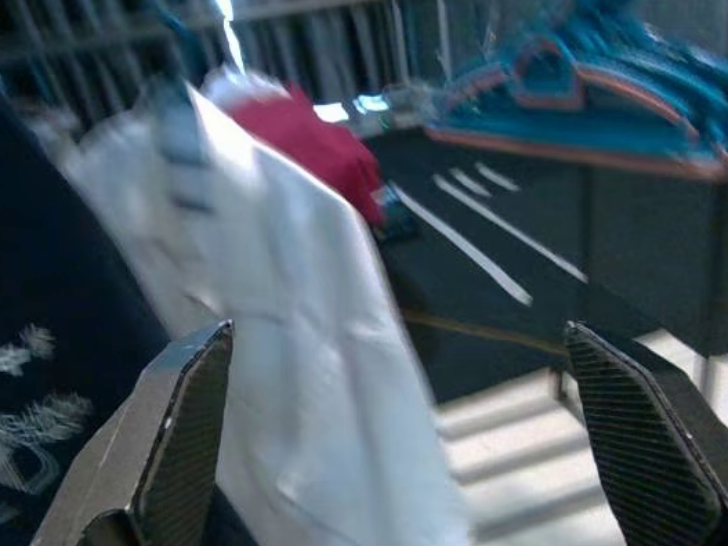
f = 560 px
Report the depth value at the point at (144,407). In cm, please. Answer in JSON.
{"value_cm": 8.1}
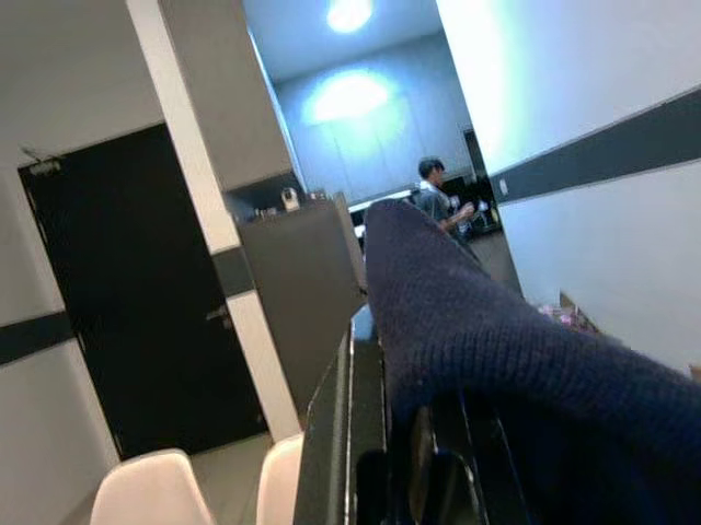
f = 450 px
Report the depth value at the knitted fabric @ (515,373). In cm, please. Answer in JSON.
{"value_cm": 6.4}
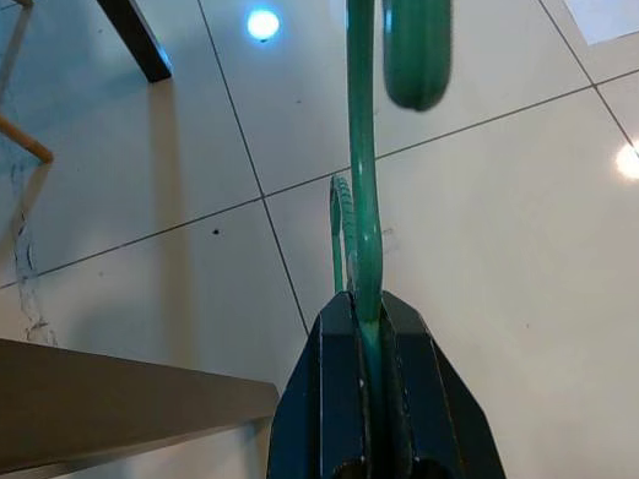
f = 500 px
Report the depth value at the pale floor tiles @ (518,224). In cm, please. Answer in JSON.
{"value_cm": 73.5}
